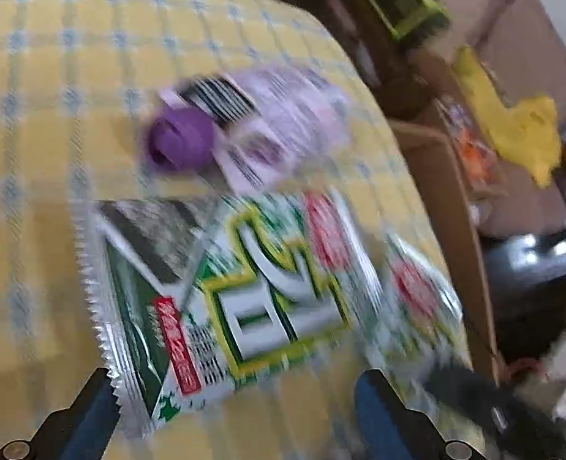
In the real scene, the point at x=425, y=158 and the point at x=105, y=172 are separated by 49.1 centimeters, point to point.
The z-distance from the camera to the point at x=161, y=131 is 14.3 centimeters.
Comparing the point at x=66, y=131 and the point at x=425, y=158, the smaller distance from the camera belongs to the point at x=66, y=131.
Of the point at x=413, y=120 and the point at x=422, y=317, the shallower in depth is the point at x=422, y=317.
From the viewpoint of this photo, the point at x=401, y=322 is 18.2 centimeters away.
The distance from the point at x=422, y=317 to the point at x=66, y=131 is 19.8 centimeters.
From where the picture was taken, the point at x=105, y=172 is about 14.2 centimeters away.
